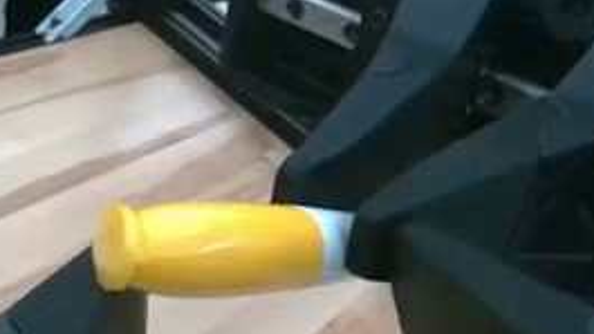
Can you estimate how wide the yellow cap @ (200,247) actually is?
0.012 meters
